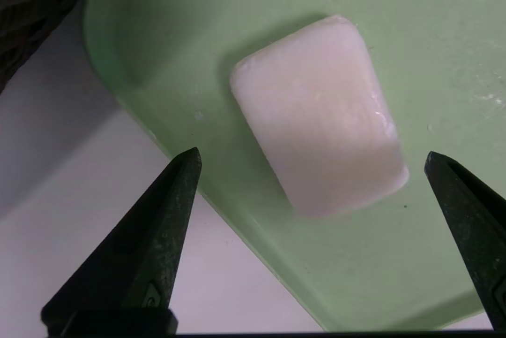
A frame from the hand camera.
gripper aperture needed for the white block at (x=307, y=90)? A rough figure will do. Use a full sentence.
The real-world width of the white block at (x=307, y=90) is close to 0.06m.
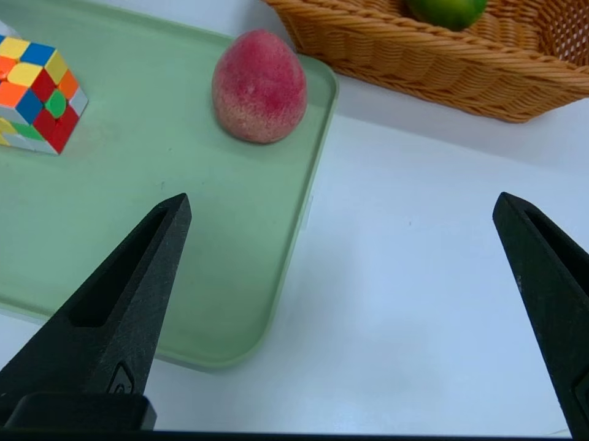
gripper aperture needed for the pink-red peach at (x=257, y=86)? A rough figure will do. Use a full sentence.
The real-world width of the pink-red peach at (x=257, y=86) is close to 0.07m.
